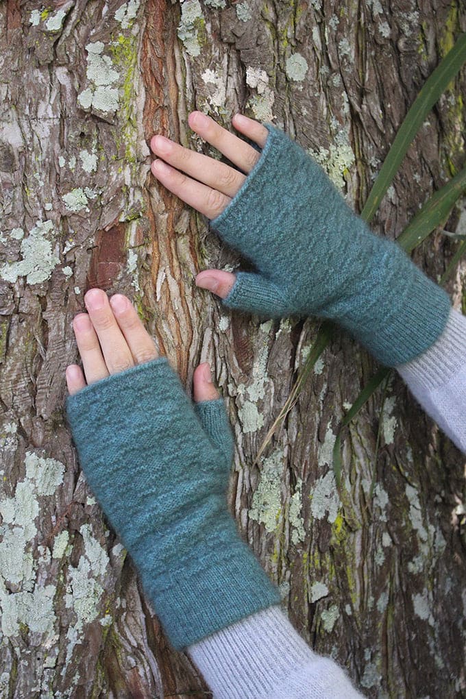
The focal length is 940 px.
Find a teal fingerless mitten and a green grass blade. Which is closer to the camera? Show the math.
Teal fingerless mitten: at (169, 497), depth: about 62.3 cm
Green grass blade: at (299, 381), depth: about 70.1 cm
Depths: 62.3 < 70.1
Closer: teal fingerless mitten
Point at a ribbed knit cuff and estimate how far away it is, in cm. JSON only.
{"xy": [216, 595], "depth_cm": 62.1}
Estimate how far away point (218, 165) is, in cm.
65.0
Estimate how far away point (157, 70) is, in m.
0.647
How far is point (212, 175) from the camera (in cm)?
64.9
